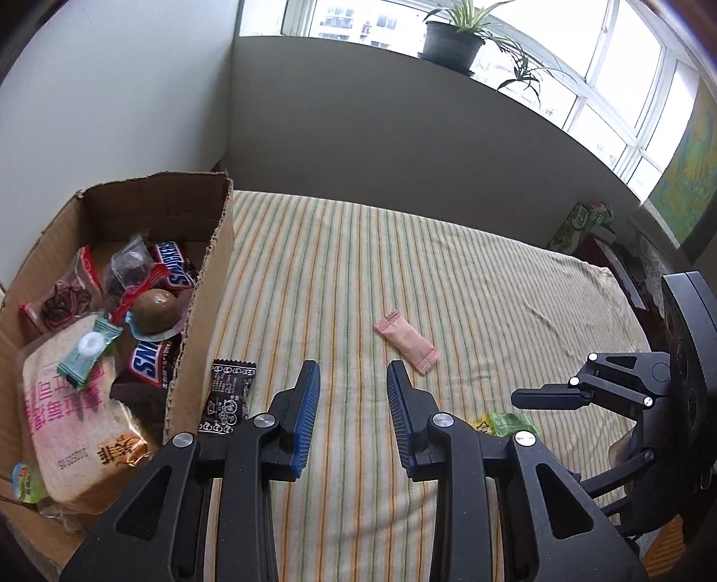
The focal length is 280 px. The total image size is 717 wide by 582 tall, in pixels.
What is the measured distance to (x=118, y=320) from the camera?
0.11 m

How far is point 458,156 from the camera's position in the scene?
61.4 centimetres

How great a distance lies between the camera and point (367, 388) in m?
0.16

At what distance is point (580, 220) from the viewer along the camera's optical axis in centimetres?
68.0

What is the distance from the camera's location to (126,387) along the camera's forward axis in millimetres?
94

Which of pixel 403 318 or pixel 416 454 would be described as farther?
pixel 403 318

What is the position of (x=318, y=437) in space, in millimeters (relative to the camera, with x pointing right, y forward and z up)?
(-19, 139, -78)

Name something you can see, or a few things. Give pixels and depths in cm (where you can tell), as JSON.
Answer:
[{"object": "box", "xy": [204, 314]}, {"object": "dark sachet", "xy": [229, 396], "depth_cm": 13.4}, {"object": "pink sachet", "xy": [406, 343], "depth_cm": 18.7}, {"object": "bread pack", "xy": [72, 430]}]

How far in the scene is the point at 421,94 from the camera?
0.49 m

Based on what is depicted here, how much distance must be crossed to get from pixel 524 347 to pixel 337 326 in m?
0.17

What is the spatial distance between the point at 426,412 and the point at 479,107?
28.03 inches

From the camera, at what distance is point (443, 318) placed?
0.21 m

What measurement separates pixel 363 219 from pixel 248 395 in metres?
0.20

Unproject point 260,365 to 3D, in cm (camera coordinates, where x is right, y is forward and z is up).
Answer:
(-5.6, 15.9, -4.2)

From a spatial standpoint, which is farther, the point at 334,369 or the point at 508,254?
the point at 508,254

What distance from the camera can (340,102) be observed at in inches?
20.21

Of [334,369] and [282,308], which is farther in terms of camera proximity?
[282,308]

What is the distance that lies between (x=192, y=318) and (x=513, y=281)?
293 millimetres
